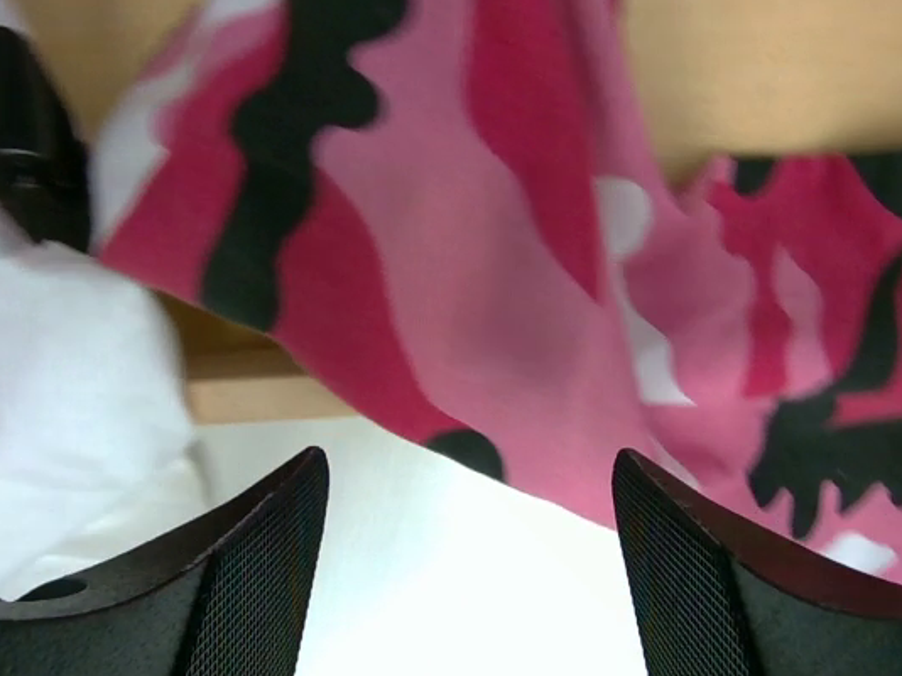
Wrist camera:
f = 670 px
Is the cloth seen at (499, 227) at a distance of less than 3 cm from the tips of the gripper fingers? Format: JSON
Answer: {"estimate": false}
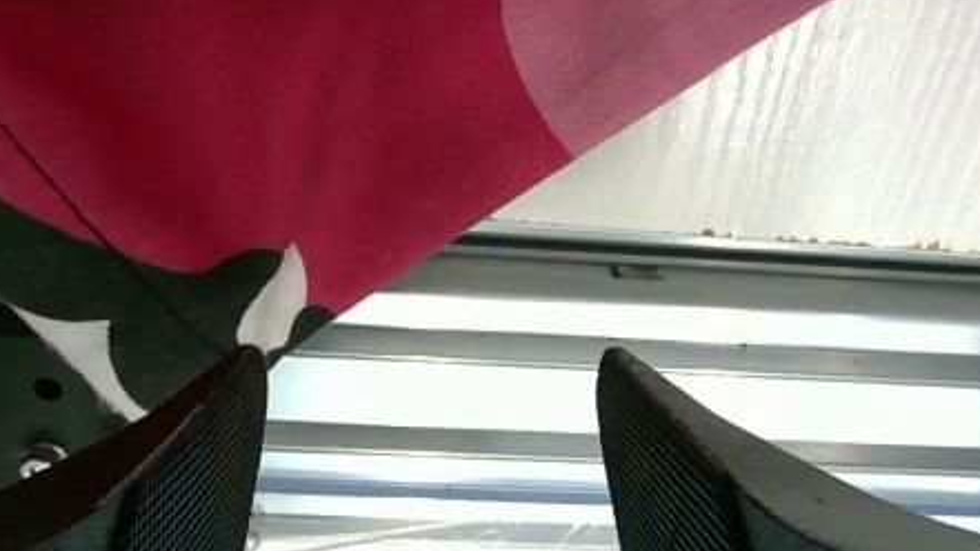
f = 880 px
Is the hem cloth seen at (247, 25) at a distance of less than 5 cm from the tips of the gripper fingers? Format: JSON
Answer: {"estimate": false}
